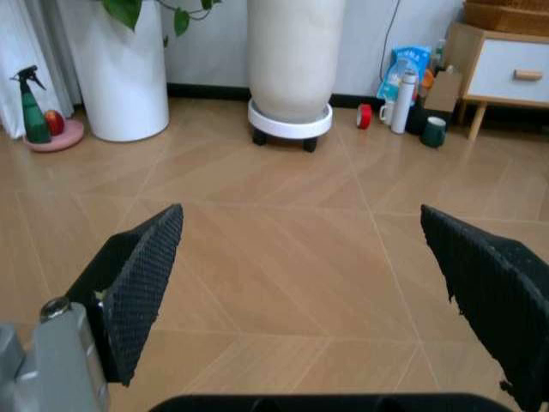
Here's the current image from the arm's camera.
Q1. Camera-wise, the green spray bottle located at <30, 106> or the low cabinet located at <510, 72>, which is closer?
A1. The green spray bottle is closer.

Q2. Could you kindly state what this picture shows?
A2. It shows a gripper's view of a room with a wood-look floor, large pale planters, and various household items placed along the wall.

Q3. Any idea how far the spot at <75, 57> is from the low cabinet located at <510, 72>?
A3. 74.3 inches or so.

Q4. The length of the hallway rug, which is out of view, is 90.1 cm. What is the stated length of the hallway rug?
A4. The hallway rug is 90.1 cm long.

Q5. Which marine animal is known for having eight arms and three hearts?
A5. The octopus.

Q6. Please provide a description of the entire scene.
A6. The photo shows an indoor floor with a wood-look pattern, viewed between the two dark jaws of a gripper. Along the far wall stand two large pale planters, one of them on a wheeled base, with a green spray bottle and a red fruit-like object on a pink dish to the left. To the right, assorted small items, including a red roll and a dark green mug, sit on the floor near a wooden cabinet with a white front.

